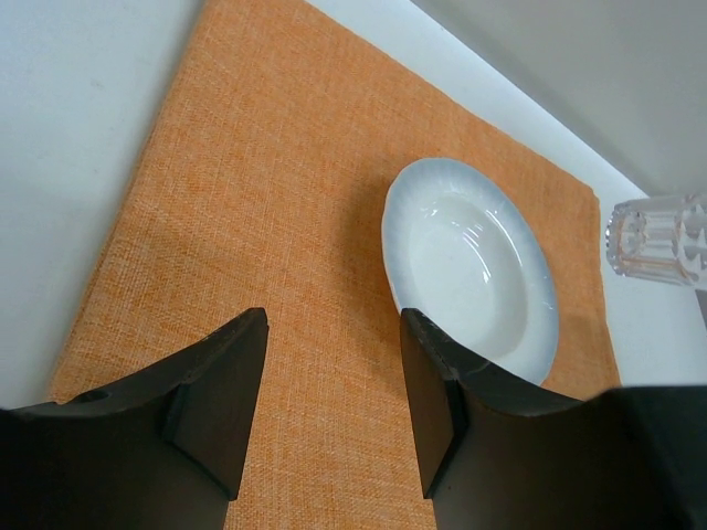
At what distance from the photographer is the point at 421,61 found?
1.426 feet

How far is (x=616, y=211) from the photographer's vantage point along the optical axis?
0.378 meters

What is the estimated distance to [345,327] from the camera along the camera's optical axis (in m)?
0.269

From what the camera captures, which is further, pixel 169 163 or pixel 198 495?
pixel 169 163

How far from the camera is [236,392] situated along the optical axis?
11.1cm

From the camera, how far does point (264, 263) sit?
25.0cm

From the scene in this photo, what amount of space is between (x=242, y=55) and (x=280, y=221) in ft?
0.381

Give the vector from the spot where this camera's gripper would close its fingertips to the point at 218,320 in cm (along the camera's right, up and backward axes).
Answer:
(-6.5, -0.9, -7.3)

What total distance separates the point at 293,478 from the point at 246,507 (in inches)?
1.07

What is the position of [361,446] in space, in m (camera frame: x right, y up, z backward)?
(0.003, -0.100, -0.245)

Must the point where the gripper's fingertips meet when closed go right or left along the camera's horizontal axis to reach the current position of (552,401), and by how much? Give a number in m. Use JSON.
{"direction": "right", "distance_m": 0.038}

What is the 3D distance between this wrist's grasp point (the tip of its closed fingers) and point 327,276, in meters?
0.125

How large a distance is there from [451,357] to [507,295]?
0.274 m

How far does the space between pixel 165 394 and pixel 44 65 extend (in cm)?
23.4

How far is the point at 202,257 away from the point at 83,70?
0.123 metres

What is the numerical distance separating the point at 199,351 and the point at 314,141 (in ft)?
0.754

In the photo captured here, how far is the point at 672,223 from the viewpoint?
0.334 meters

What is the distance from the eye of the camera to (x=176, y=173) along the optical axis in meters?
0.229

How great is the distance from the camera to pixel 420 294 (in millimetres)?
305

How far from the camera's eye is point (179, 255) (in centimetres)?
21.8

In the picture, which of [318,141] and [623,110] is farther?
[623,110]

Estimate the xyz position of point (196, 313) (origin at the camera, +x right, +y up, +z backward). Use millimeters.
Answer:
(-80, -21, -215)

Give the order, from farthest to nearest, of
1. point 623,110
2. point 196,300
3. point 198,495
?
point 623,110, point 196,300, point 198,495

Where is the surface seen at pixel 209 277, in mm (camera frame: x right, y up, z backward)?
(-77, -3, -226)

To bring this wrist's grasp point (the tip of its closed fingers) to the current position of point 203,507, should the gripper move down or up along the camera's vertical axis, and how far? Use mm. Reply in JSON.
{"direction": "down", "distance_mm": 32}

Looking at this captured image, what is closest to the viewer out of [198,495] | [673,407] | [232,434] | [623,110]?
[673,407]

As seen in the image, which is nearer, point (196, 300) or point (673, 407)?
point (673, 407)
